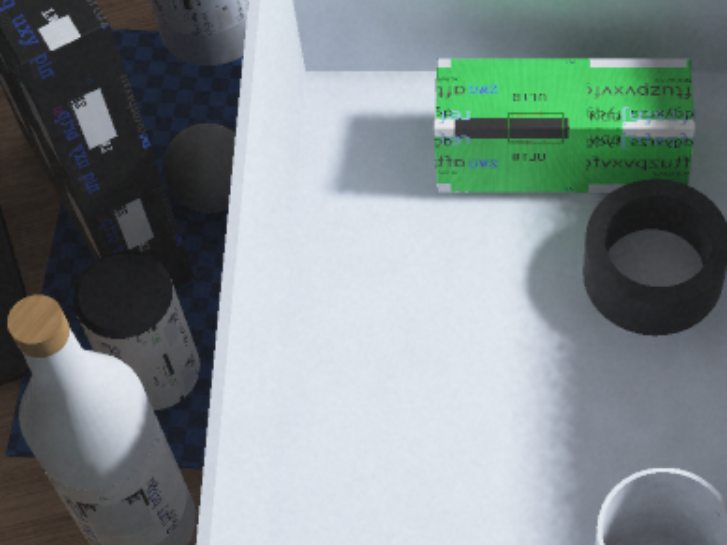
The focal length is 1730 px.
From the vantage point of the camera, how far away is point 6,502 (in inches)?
48.28

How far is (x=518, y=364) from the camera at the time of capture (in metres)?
1.243

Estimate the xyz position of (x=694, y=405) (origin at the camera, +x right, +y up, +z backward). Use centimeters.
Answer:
(23.5, -9.4, -121.6)

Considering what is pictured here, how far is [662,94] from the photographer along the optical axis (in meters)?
1.258

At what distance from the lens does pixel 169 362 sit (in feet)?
3.929

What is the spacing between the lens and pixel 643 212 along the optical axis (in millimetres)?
1267

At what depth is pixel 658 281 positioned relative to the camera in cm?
126.7

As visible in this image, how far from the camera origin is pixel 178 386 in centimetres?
123.1

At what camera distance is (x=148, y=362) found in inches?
46.55

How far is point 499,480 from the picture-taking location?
120.0 centimetres

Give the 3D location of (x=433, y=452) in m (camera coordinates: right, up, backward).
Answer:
(0.049, -0.127, -1.214)
